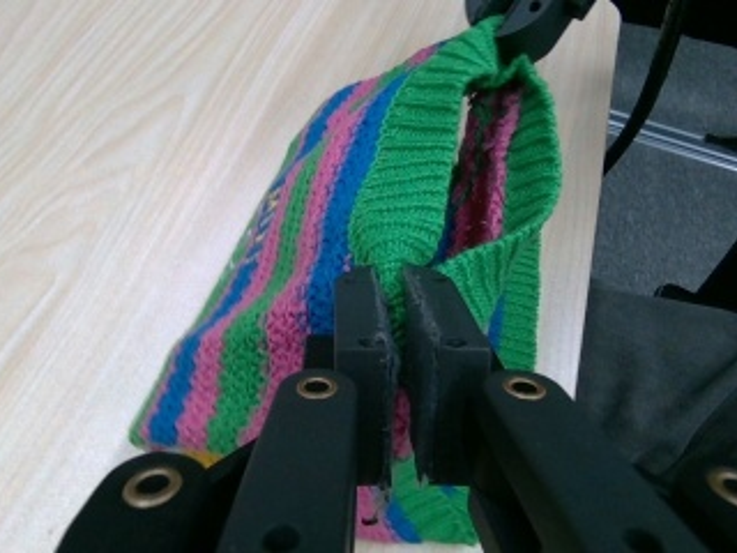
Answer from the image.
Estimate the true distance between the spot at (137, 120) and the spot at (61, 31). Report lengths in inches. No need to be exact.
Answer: about 4 inches
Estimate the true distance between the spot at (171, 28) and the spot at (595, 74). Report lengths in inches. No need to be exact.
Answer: about 11 inches
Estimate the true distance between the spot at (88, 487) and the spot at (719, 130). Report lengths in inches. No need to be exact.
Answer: about 65 inches
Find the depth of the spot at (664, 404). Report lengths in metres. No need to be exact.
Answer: about 0.32 metres
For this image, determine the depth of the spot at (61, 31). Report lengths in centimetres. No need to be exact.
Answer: about 30 centimetres
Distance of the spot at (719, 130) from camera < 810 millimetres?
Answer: no
